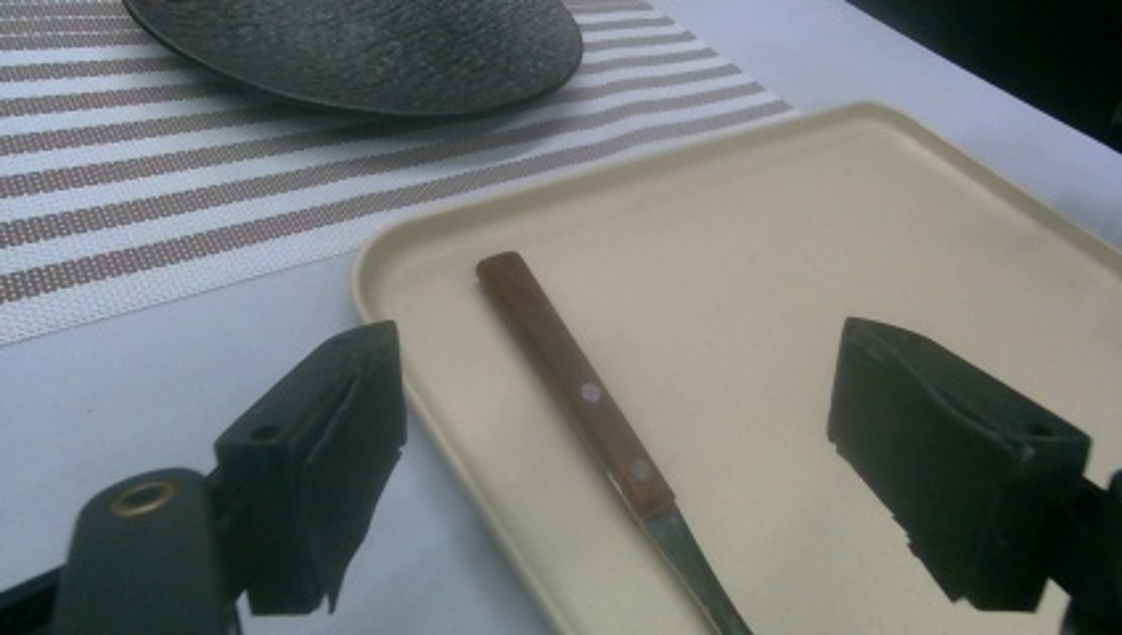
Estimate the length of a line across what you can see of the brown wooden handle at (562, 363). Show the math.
Physical span ≈ 9.7 cm
Edge pixels: (493, 257), (658, 509)
Span in pixels = √((658 - 493)² + (509 - 257)²) = 301 px
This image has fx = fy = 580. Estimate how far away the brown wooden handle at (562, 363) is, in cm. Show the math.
Depth = focal length · physical span / span in pixels = 580 · 9.7 / 301 = 18.7 cm
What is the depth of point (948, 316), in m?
0.26
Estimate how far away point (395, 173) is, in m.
0.23
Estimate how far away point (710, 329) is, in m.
0.22
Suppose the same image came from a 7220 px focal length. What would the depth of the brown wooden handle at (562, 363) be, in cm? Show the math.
Depth = focal length · physical span / span in pixels = 7220 · 9.7 / 301 = 232.7 cm
